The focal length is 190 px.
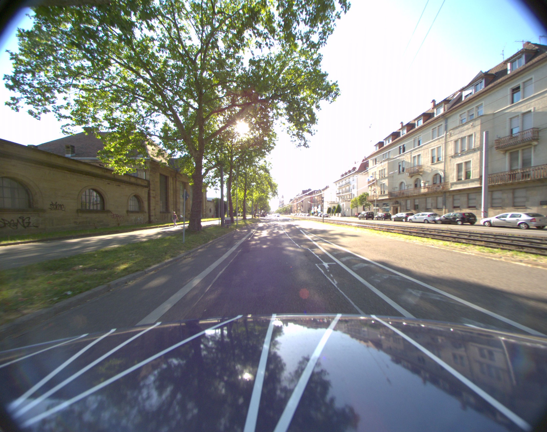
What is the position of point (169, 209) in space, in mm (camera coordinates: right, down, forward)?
(-15473, -1315, 28396)

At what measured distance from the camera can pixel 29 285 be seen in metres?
4.53

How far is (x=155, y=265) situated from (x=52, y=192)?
43.2 feet

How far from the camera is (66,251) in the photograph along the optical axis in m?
8.18

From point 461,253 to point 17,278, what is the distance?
13.0 m

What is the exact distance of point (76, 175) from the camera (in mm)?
14637

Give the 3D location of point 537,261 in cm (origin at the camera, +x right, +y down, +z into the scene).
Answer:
(777, 127, 567)

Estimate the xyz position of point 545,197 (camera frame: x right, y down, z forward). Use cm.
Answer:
(2542, -191, 1804)

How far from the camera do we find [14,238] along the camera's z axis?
10017 millimetres

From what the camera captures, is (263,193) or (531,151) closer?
(531,151)

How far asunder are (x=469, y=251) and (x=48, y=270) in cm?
1366

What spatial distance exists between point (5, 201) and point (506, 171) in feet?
136

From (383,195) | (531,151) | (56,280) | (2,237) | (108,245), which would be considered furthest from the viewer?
(383,195)

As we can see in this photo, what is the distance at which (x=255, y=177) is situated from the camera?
1604 inches

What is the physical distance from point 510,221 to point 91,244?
103ft

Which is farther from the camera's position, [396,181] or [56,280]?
[396,181]

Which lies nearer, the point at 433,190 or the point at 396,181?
the point at 433,190

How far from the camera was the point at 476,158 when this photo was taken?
2320cm

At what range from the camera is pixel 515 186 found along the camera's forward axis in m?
20.2

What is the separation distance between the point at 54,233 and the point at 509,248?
25.6 meters

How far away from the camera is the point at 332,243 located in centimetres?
1017

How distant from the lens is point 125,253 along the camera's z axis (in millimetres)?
7953

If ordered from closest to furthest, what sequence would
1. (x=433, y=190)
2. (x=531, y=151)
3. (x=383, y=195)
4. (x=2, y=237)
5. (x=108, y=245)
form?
(x=108, y=245) < (x=2, y=237) < (x=531, y=151) < (x=433, y=190) < (x=383, y=195)
